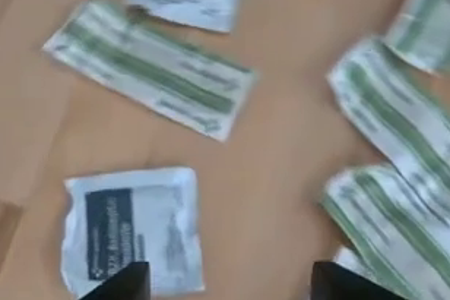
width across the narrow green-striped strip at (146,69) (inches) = 1.3
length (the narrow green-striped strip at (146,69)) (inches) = 3.5
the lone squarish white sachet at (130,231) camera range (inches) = 7.5
